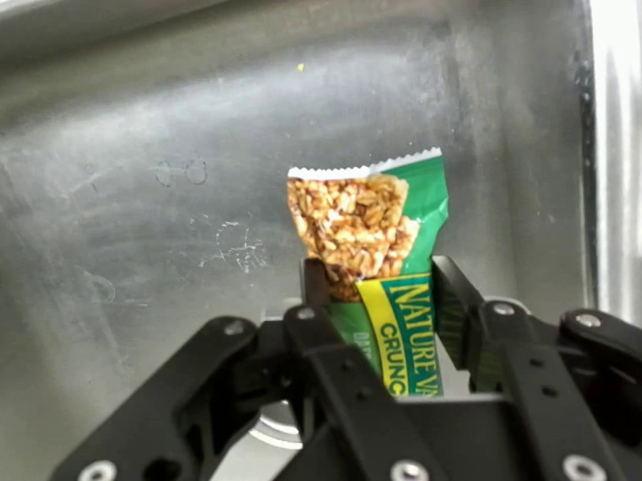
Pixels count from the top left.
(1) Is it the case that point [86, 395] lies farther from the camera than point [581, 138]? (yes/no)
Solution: Yes
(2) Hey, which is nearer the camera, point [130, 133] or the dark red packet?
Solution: Not in frame
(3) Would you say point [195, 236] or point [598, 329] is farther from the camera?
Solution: point [195, 236]
